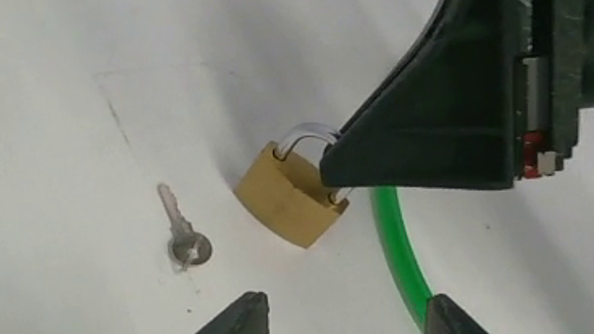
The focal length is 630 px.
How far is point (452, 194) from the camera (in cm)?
39.5
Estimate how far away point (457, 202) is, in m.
0.39
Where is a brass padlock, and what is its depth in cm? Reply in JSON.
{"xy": [281, 191], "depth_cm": 29.9}
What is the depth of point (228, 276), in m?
0.29
